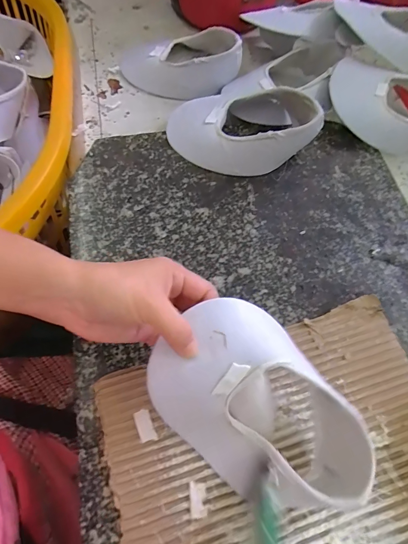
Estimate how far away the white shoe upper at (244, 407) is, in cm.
24.5
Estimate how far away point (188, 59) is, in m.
0.44
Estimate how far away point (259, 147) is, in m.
0.36
